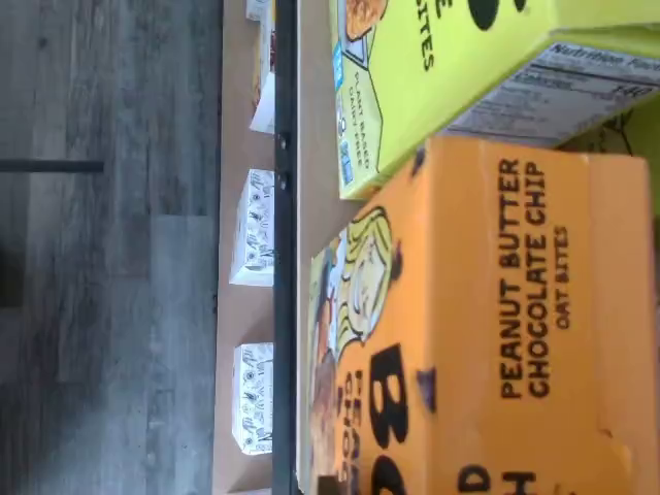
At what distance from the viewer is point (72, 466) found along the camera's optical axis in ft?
2.877

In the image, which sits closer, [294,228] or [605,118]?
[605,118]

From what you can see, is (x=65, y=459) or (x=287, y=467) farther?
(x=65, y=459)

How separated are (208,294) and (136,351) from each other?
0.436 ft

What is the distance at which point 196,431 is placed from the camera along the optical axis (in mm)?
921

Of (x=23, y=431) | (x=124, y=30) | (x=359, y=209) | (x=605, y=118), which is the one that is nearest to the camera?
(x=605, y=118)

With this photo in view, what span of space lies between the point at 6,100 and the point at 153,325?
0.403 meters

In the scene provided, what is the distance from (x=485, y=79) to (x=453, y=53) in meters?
0.019

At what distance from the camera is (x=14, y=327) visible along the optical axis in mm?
890

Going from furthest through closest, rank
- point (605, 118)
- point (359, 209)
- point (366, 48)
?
point (359, 209), point (366, 48), point (605, 118)

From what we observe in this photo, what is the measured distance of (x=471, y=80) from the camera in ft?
0.538

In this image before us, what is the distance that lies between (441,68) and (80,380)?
2.795 ft

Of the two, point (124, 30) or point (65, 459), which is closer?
point (65, 459)

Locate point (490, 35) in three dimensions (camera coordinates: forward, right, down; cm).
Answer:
(15.5, 3.8, -5.5)

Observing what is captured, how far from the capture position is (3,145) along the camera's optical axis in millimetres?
929

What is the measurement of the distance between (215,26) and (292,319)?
86.1cm

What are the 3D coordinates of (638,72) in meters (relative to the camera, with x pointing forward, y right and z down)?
(0.150, 0.072, -0.045)

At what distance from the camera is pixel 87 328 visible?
0.910 meters

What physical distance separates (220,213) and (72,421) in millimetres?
359

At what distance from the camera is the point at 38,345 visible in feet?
2.928

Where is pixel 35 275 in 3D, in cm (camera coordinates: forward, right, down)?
(90.7, -43.9, 2.4)

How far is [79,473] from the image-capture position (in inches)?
34.54

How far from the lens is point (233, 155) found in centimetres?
93.0
